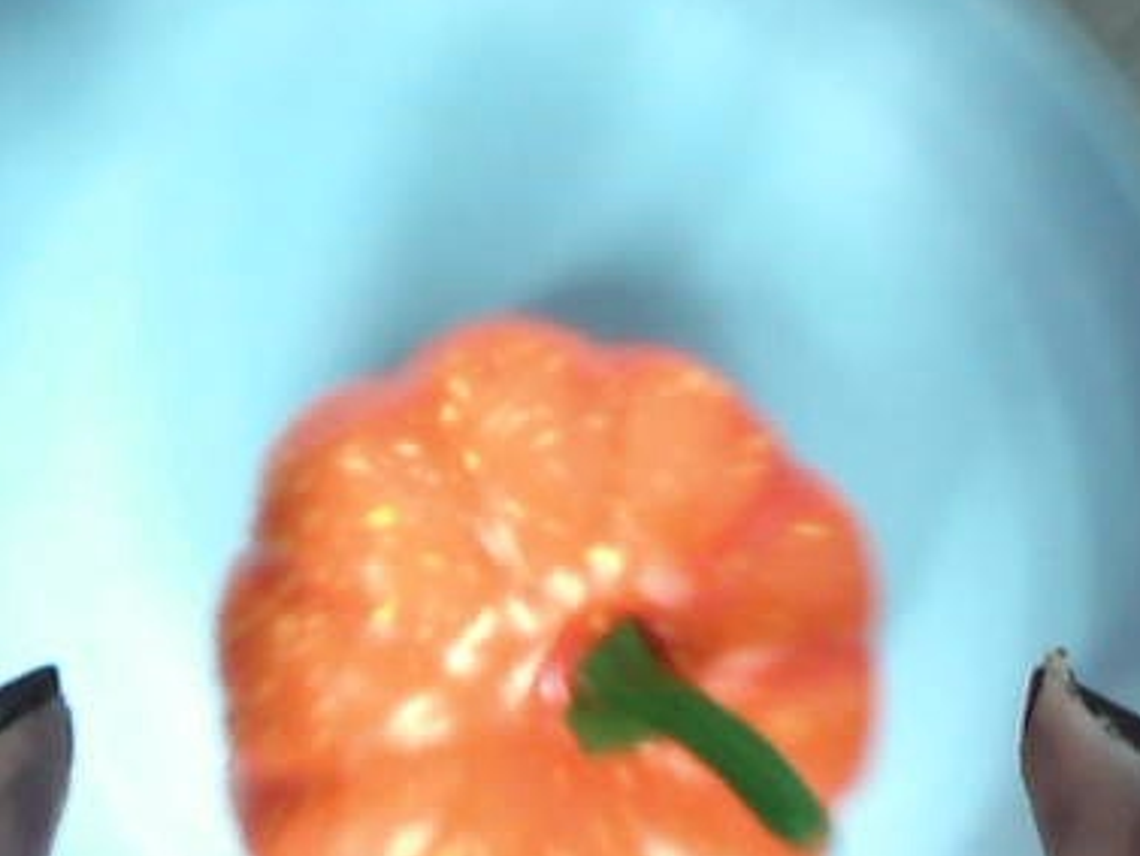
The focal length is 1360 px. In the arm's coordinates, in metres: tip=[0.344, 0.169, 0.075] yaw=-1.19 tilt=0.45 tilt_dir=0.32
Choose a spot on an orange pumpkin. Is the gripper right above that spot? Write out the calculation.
Orange pumpkin: pixel (512, 845)
Where the gripper would land: (550, 699)
Offset right in the picture ≈ -0.004 m
Offset up in the picture ≈ -0.015 m
Picture right, in the arm's axes = (cos(yaw), sin(yaw)) = (cos(-1.19), sin(-1.19)) = (0.372, -0.928)
Picture up, in the arm's axes = (-sin(yaw), cos(yaw)) = (0.928, 0.372)
Move = offset right * picture right + offset up * picture up = -0.004 * (0.372, -0.928) + (-0.015) * (0.928, 0.372) = (-0.015, -0.002) m
New position = tip + move = (0.344, 0.169) + (-0.015, -0.002) = (0.329, 0.167) m
Distance to move = sqrt((-0.015)^2 + (-0.002)^2) = 0.015 m
Lined up (within 0.02 m)? 0.015 < 0.02, so yes
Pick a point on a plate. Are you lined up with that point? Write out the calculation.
Plate: pixel (337, 58)
Where the gripper would land: (550, 699)
Offset right in the picture ≈ -0.030 m
Offset up in the picture ≈ 0.082 m
Picture right, in the arm's axes = (cos(yaw), sin(yaw)) = (cos(-1.19), sin(-1.19)) = (0.372, -0.928)
Picture up, in the arm's axes = (-sin(yaw), cos(yaw)) = (0.928, 0.372)
Move = offset right * picture right + offset up * picture up = -0.030 * (0.372, -0.928) + 0.082 * (0.928, 0.372) = (0.065, 0.058) m
New position = tip + move = (0.344, 0.169) + (0.065, 0.058) = (0.409, 0.227) m
Distance to move = sqrt(0.065^2 + 0.058^2) = 0.087 m
Lined up (within 0.02 m)? 0.087 >= 0.02, so no
